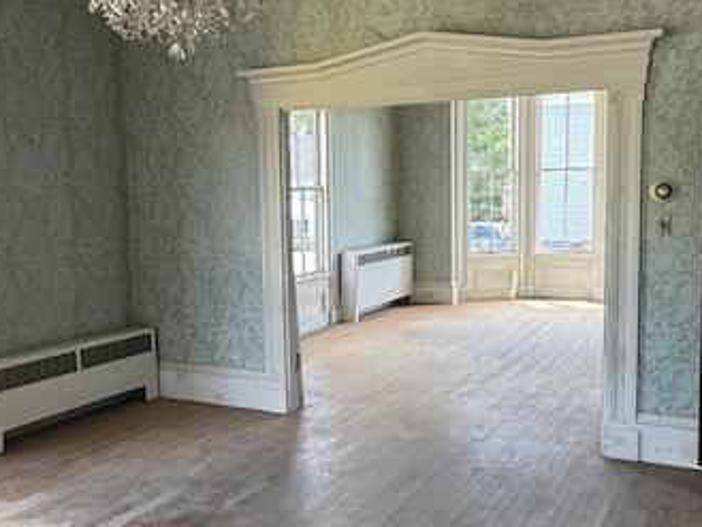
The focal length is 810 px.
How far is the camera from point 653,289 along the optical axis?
4343 millimetres

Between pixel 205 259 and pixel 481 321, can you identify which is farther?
pixel 481 321

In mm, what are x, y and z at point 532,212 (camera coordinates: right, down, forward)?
(2471, -697, 11137)

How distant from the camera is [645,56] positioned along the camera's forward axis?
421 cm

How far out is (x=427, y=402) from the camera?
5.81 m

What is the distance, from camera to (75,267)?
5426mm

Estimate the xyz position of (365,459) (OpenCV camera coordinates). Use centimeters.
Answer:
(8, 111, 458)

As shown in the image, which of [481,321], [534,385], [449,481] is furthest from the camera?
[481,321]

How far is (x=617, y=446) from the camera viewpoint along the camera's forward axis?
4.49 m

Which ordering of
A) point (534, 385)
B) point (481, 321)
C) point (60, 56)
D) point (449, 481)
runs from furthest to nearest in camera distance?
point (481, 321)
point (534, 385)
point (60, 56)
point (449, 481)

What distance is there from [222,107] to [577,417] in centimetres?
312

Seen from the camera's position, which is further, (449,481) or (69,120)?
(69,120)

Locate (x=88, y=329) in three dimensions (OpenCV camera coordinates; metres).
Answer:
(-1.82, 0.46, 5.56)

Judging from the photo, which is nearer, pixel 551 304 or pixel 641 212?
pixel 641 212

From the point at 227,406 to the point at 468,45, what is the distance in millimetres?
2905

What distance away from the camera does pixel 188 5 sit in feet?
9.33

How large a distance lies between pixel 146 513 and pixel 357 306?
227 inches

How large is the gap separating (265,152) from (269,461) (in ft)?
6.62

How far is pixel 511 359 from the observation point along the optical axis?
7.18 meters

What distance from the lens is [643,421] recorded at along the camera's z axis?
442cm

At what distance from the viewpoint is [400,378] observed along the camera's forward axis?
21.5 ft

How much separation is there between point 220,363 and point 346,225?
168 inches

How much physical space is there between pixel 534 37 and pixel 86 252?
3225 mm
